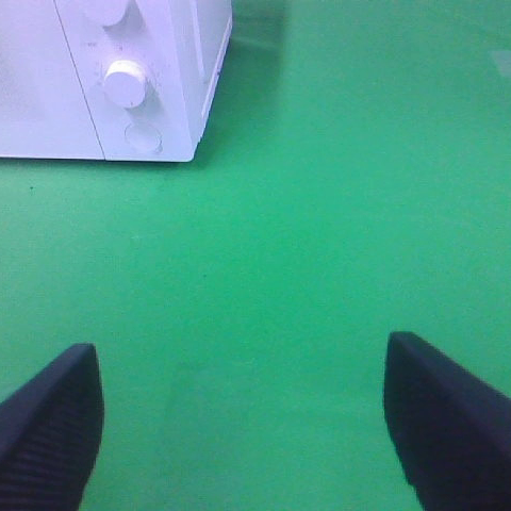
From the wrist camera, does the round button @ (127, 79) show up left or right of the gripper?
left
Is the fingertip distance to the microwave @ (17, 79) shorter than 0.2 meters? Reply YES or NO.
NO
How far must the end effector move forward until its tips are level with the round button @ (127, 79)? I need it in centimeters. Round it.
36
